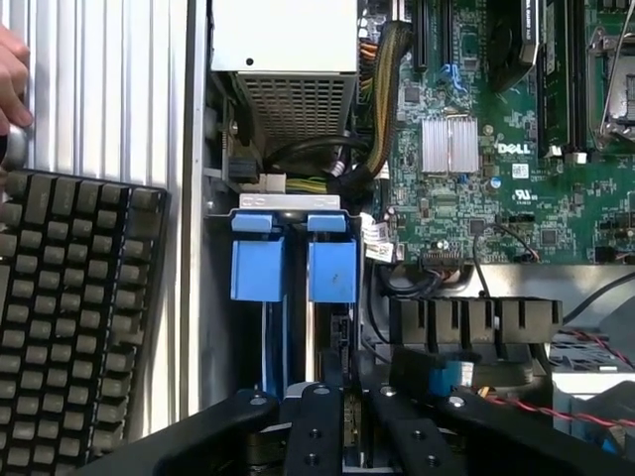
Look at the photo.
Q1. How much extra depth does the spot at pixel [579, 30] have over the spot at pixel [615, 400]?
Options: 12.1 cm | 24.6 cm
A1. 12.1 cm

Q2. Which has the lower depth value, the spot at pixel [54, 280] or the spot at pixel [207, 206]?
Options: the spot at pixel [54, 280] | the spot at pixel [207, 206]
A2. the spot at pixel [207, 206]

Q3. How far away does the spot at pixel [335, 287] sit from the point where this was shot?
Options: 65.7 cm | 128.3 cm | 33.7 cm | 17.3 cm
A3. 17.3 cm

Q4. what depth is the spot at pixel [470, 45] at
Options: 13.6 cm | 20.8 cm | 48.5 cm | 31.7 cm
A4. 31.7 cm

Q5. Report the depth value at the spot at pixel [184, 256].
Options: 7.1 cm | 15.9 cm | 10.6 cm | 23.9 cm
A5. 15.9 cm

